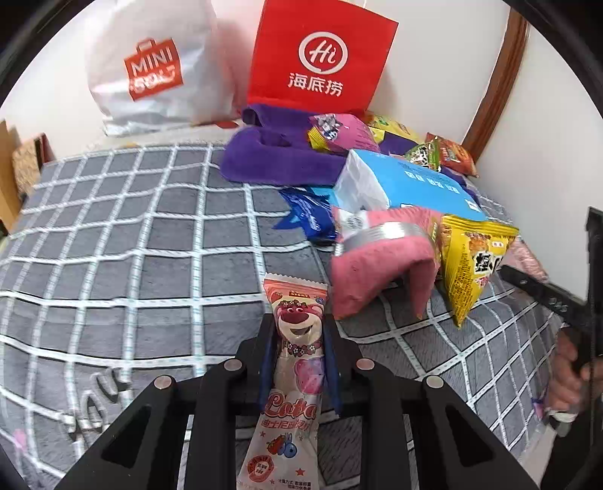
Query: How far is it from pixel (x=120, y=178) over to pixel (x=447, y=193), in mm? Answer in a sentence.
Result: Taking depth into account, pixel (x=120, y=178) and pixel (x=447, y=193) are 328 mm apart.
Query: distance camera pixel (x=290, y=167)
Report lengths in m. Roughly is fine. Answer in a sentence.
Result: In camera coordinates, pixel (x=290, y=167) has a depth of 0.20 m.
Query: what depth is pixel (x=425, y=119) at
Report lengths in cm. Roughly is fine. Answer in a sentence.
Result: The distance between the lens and pixel (x=425, y=119) is 48 cm.
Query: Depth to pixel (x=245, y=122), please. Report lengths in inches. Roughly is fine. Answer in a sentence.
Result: Relative to the camera, pixel (x=245, y=122) sits at a depth of 13 in.
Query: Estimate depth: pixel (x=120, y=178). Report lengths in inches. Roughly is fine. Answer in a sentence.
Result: The z-distance from the camera to pixel (x=120, y=178) is 7 in.
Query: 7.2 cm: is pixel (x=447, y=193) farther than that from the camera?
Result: yes
